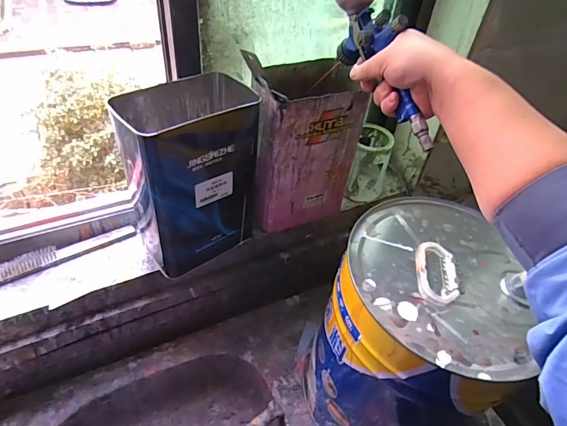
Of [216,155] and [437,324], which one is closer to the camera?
[437,324]

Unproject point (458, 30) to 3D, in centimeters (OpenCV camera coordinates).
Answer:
(28.7, -29.8, 62.7)

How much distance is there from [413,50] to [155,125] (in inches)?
13.49

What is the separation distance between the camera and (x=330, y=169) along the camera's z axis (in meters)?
0.63

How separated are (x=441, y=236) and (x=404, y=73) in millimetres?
225

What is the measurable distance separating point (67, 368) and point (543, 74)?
158.8 centimetres

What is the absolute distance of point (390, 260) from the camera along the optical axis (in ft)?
1.51

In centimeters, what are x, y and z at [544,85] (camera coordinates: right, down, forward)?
(89.3, -43.6, 131.1)

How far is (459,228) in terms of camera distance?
514 millimetres

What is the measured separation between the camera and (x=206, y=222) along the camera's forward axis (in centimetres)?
55.6

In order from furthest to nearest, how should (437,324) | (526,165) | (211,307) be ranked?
(211,307) → (437,324) → (526,165)

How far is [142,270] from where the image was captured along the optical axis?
1.958ft

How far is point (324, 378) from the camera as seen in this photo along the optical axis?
55.3 cm

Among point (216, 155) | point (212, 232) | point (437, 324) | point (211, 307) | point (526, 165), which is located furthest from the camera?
point (211, 307)

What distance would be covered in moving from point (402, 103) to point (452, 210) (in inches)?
8.00

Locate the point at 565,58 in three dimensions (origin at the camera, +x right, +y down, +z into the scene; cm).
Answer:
(89.8, -49.3, 122.1)

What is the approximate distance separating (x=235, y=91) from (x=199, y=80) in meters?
0.05

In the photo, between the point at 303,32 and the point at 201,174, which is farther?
the point at 303,32

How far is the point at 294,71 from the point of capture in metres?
0.60

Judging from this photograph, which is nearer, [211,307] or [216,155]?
[216,155]

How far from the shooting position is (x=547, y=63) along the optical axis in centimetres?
127.6

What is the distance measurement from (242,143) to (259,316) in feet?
1.25

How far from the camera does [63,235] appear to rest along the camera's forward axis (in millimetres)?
608
